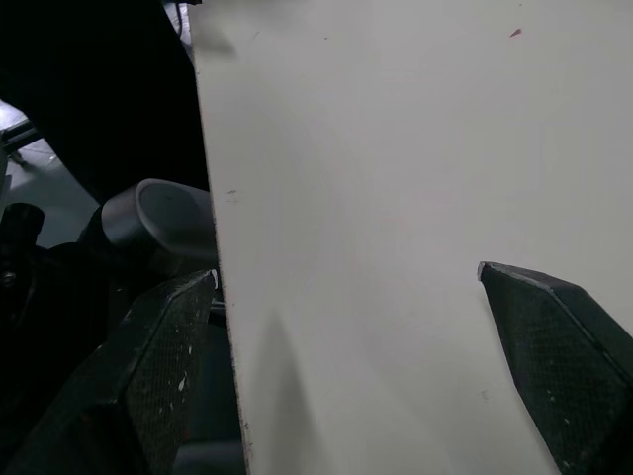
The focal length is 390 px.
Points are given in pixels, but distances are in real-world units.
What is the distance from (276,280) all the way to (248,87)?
0.129m

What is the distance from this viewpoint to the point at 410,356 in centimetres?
11.8

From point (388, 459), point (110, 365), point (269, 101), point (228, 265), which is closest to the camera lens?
point (110, 365)

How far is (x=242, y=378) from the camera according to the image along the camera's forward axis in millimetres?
132

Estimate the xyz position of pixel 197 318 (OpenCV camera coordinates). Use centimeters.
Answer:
(-2.6, 1.8, 8.9)

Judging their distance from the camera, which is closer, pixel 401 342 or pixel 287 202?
pixel 401 342

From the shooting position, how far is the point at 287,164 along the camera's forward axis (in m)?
0.183

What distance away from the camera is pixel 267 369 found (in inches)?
5.17

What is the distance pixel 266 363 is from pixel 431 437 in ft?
0.186

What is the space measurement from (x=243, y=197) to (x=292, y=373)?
8.3cm

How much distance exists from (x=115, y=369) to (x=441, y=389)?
0.279 ft

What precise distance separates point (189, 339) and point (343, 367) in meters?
0.060

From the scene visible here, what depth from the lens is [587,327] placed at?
0.213 ft

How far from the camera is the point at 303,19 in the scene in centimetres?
24.7

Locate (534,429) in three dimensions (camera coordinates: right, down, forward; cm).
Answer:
(5.1, 4.4, 8.8)

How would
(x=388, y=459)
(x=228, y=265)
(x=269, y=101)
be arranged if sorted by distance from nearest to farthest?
(x=388, y=459), (x=228, y=265), (x=269, y=101)

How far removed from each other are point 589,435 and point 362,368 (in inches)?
2.66

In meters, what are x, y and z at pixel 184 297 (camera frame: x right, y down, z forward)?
(-0.026, 0.012, 0.081)

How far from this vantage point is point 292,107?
205 millimetres

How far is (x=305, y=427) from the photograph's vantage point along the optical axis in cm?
11.8

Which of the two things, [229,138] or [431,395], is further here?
[229,138]

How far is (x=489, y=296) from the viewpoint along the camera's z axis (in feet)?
0.317

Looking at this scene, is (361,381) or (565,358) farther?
(361,381)
